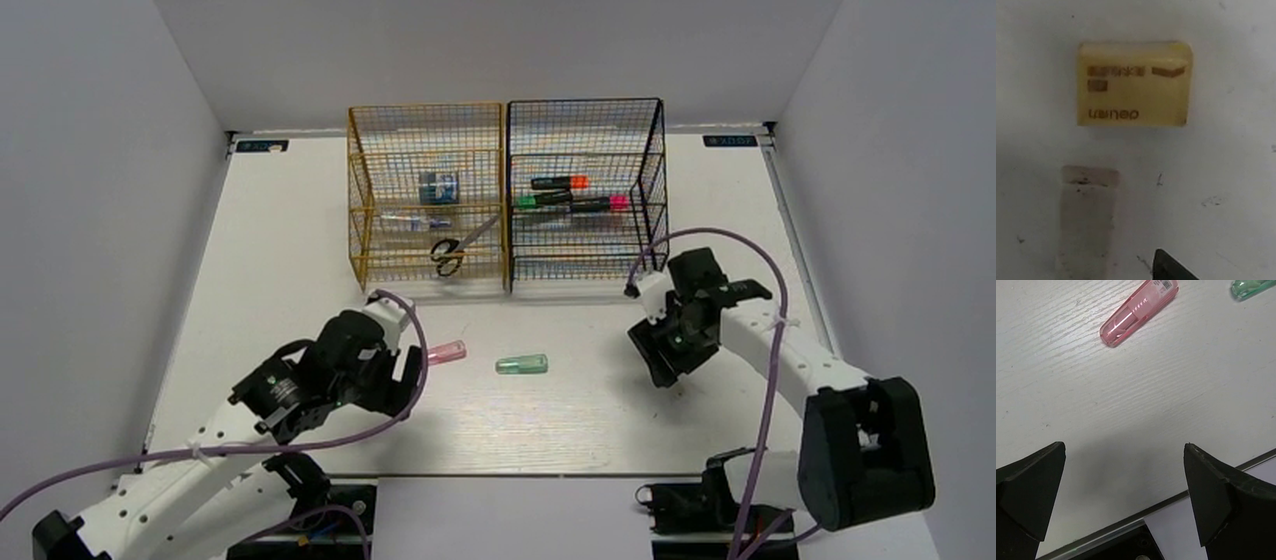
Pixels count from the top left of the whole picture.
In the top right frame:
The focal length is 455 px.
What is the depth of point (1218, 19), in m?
0.127
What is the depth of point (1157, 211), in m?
0.167
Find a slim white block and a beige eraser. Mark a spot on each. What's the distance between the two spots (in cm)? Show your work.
Slim white block: at (1090, 229), depth ≈ 16.1 cm
Beige eraser: at (1134, 83), depth ≈ 12.6 cm
Gap in the image plane ≈ 4.4 cm
Depth gap = 16.1 − 12.6 = 3.5 cm
Straight-line distance = √(gap in the image plane² + depth gap²) = √(4.4² + 3.5²) = 5.6 cm
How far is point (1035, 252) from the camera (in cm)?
18.1
